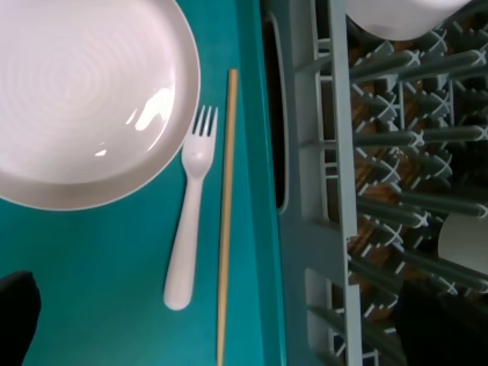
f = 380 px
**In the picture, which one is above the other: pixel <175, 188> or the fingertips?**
pixel <175, 188>

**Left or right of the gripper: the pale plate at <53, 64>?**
left

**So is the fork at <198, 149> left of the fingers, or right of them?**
left

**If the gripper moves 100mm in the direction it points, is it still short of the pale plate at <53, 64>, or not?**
yes

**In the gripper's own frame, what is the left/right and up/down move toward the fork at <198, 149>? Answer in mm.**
15 left / 50 down

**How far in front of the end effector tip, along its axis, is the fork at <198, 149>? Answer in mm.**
195

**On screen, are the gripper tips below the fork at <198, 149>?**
yes

